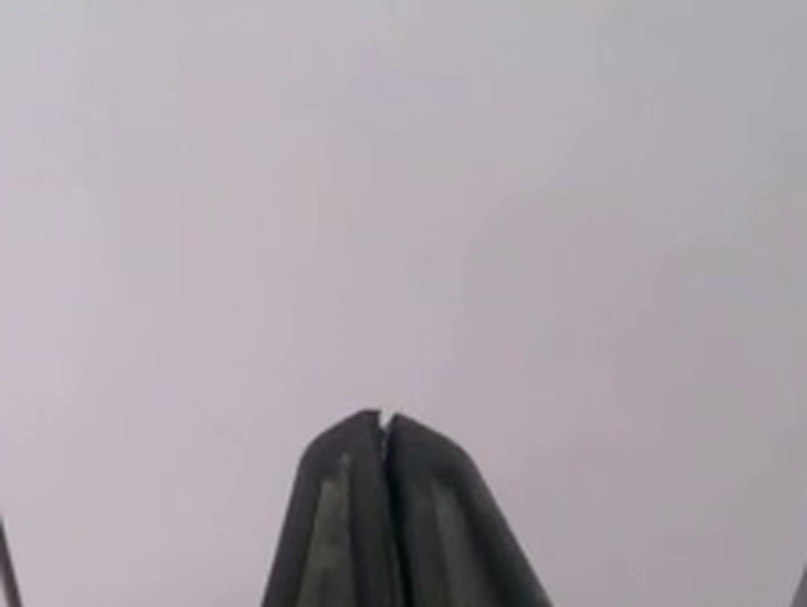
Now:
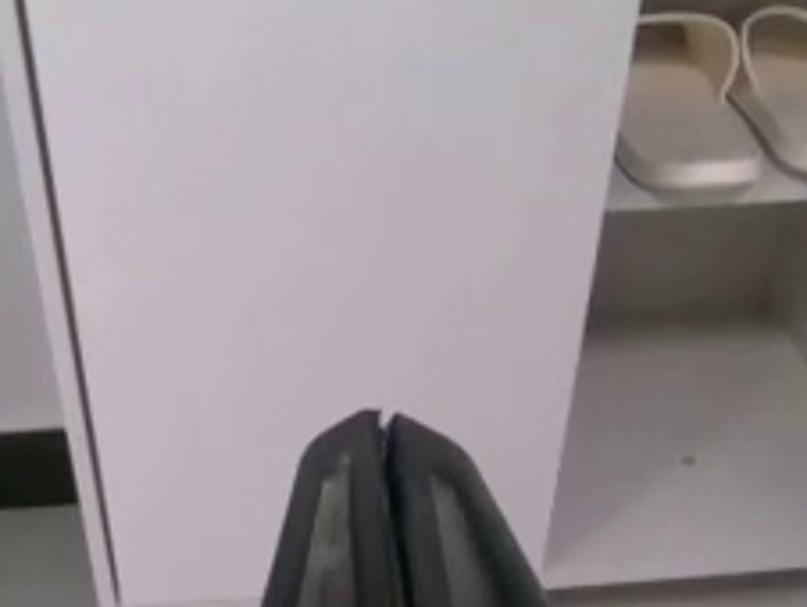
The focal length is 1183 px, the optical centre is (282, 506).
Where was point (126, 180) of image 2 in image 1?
[117, 545]
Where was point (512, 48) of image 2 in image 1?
[713, 360]
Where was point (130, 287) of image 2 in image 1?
out of view
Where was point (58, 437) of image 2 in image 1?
out of view
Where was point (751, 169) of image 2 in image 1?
out of view
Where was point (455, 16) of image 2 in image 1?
[632, 322]
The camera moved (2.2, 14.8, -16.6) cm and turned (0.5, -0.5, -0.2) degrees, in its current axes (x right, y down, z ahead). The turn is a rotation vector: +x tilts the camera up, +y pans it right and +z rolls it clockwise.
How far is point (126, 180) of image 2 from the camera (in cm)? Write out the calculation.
In image 1: (117, 545)
Lens distortion: small
Without the rotation = (117, 545) rotated by (-0.5, 0.5, 0.2) degrees = (127, 555)
Parallax in y = 555 - 180 = 375 px
Pixels from centre = 555 - 506 = 49 px
Depth = (focal length * move down - pixels from centre * move ahead) / parallax = (1183 * 14.8 - 49 * (-16.6)) / 375 = (17508.4 - (-813.4)) / 375 = 18321.8 / 375 = 48.9 cm
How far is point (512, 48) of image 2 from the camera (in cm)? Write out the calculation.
In image 1: (713, 360)
Lens distortion: small
Without the rotation = (713, 360) rotated by (-0.5, 0.5, 0.2) degrees = (725, 372)
Parallax in y = 372 - 48 = 324 px
Pixels from centre = 372 - 506 = -134 px
Depth = (focal length * move down - pixels from centre * move ahead) / parallax = (1183 * 14.8 - (-134) * (-16.6)) / 324 = (17508.4 - 2224.4) / 324 = 15284 / 324 = 47.2 cm
